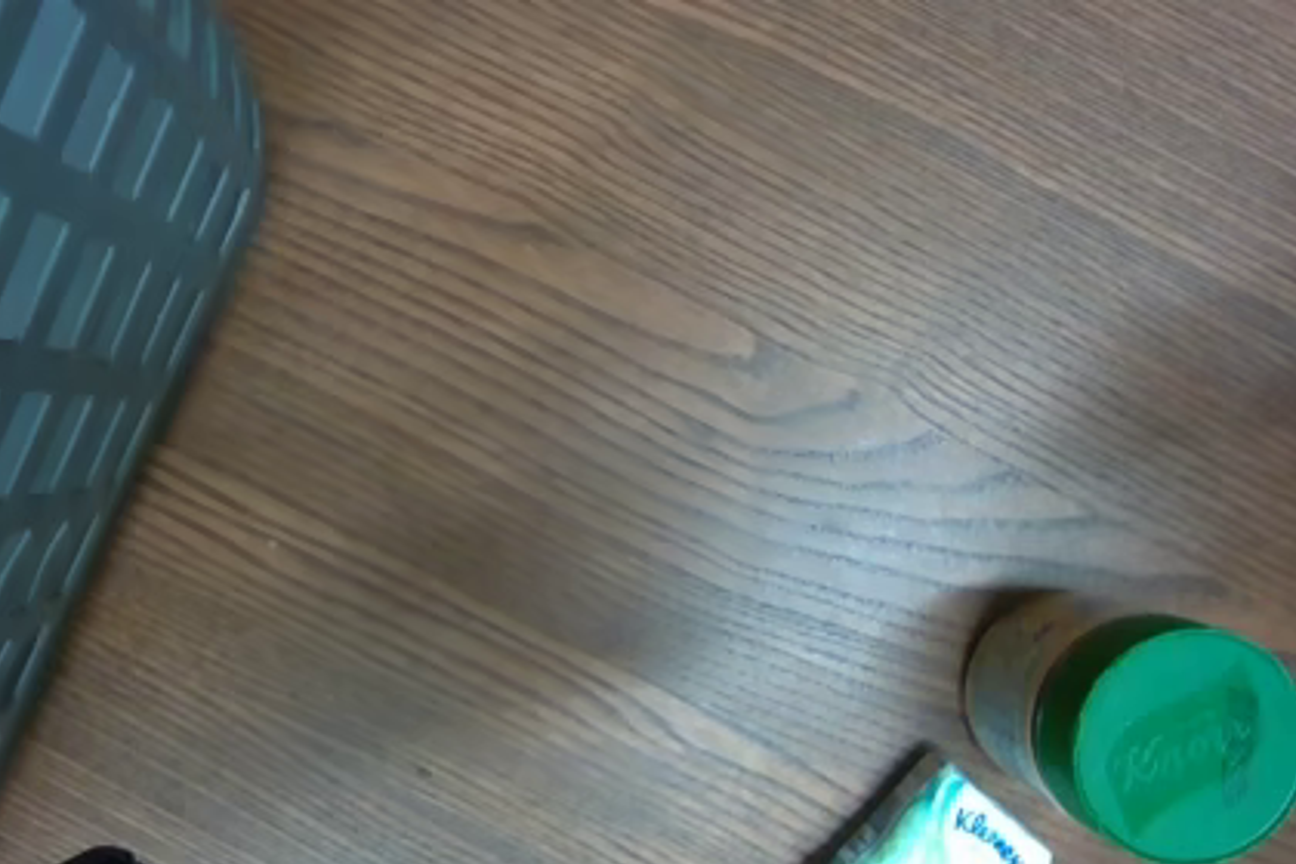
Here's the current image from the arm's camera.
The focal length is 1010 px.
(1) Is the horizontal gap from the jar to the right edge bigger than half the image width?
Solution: no
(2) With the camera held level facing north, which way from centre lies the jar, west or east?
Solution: east
